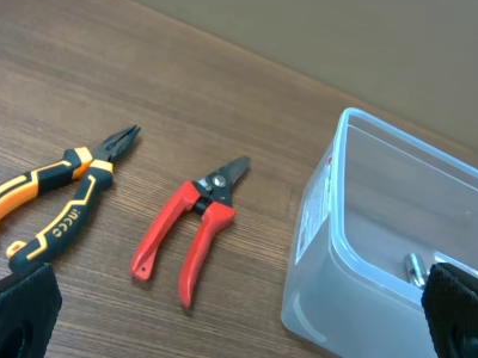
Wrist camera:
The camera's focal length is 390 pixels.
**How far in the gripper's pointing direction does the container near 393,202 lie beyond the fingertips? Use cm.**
23.6

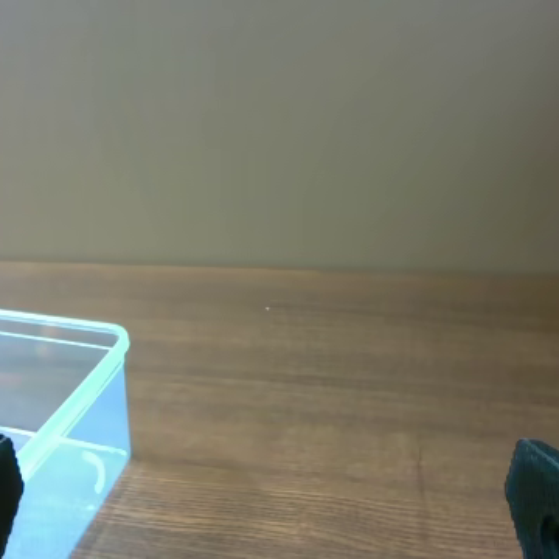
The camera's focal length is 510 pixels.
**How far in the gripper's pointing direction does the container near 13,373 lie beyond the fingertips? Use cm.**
22.1

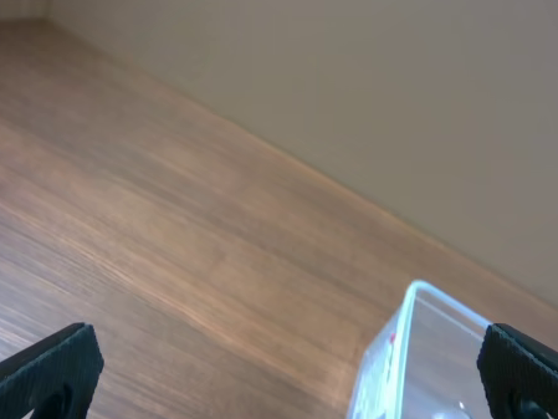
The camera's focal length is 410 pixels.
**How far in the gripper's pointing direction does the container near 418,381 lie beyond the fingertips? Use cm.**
21.0

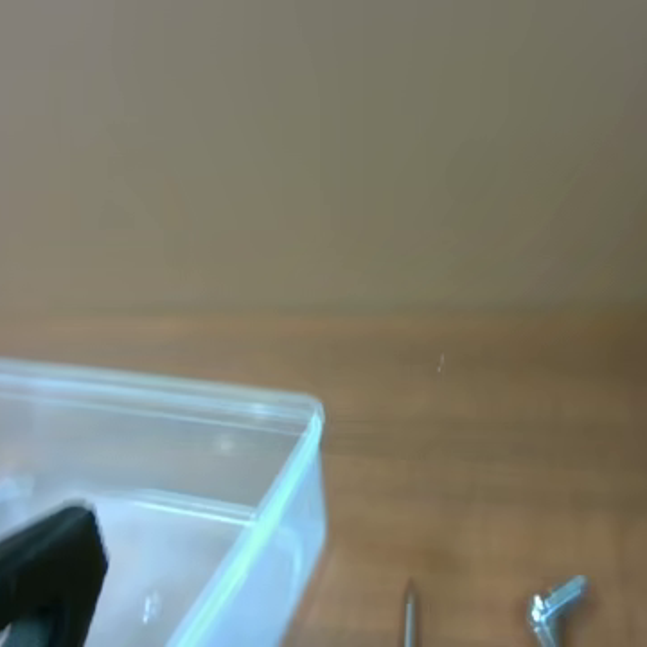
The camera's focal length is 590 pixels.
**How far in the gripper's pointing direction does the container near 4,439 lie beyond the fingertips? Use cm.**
27.5

